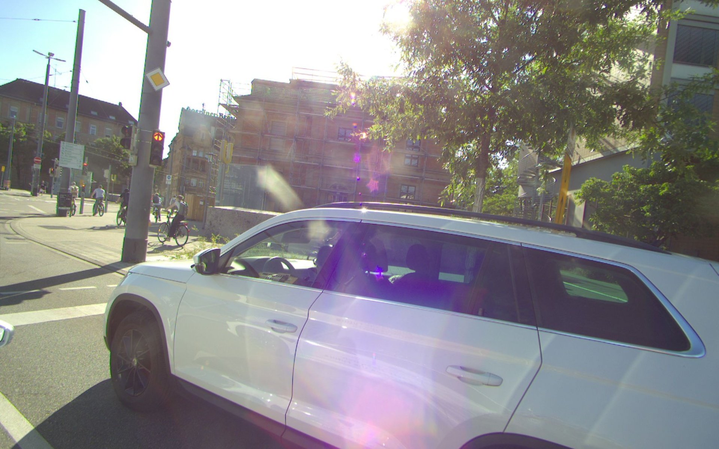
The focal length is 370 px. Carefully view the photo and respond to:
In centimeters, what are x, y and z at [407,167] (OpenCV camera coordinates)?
(417, -581, 3311)

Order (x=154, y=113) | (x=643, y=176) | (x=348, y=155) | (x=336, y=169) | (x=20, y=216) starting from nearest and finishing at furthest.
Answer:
(x=154, y=113) < (x=20, y=216) < (x=643, y=176) < (x=336, y=169) < (x=348, y=155)

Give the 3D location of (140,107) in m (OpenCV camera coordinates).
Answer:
(-5.31, -2.94, 8.87)

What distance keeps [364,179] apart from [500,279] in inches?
1227

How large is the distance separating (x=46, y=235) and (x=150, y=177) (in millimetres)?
6393

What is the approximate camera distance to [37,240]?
36.7 ft

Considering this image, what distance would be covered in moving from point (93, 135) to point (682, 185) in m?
95.4

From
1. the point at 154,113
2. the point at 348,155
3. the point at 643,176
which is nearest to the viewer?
the point at 154,113

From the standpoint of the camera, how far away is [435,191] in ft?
109

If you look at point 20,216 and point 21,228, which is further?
point 20,216

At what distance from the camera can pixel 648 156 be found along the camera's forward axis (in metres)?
3.71

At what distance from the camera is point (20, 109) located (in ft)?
221

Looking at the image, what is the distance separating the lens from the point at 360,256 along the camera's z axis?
79.7 inches

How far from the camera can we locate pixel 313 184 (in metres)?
32.6

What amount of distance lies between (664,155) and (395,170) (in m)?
29.9

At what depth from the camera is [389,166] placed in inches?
1261

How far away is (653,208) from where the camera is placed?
57.8 ft

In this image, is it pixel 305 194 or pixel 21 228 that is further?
pixel 305 194

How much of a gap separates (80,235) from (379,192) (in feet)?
77.3

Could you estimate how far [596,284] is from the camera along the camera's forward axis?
5.07ft

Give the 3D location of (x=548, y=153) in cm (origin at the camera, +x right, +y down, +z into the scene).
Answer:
(217, -90, 428)

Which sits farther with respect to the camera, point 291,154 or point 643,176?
point 291,154

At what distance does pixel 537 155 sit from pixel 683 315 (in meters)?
3.97
